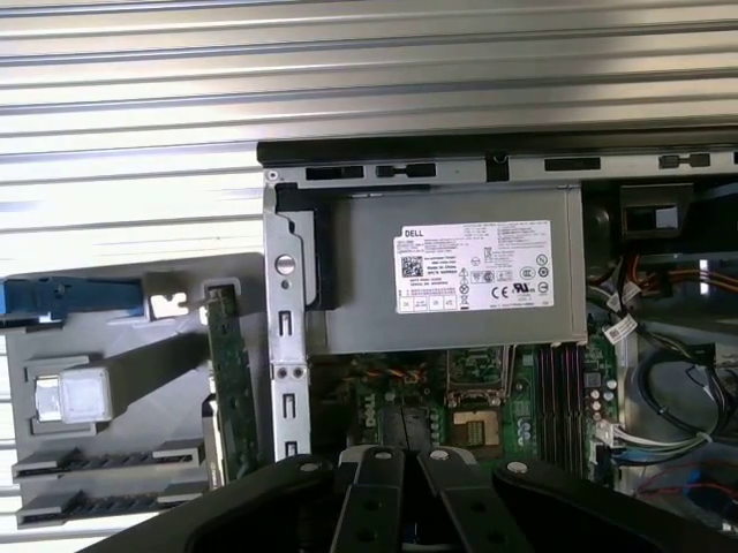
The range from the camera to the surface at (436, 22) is 0.372 m.
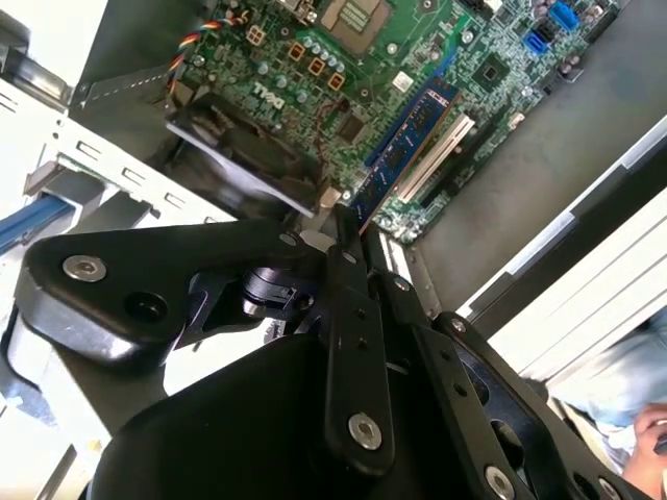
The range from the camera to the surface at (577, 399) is 1.007 m.
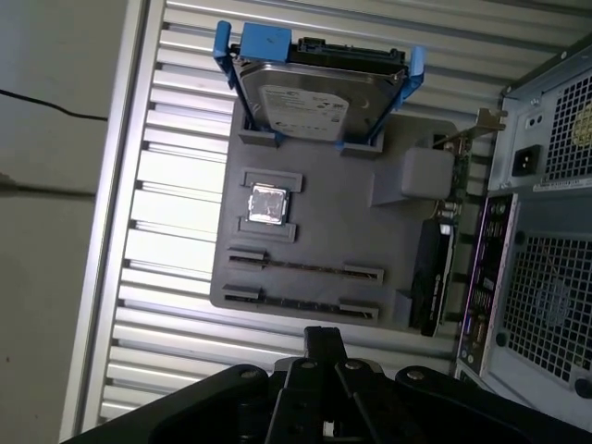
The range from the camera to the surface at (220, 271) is 0.350 m.
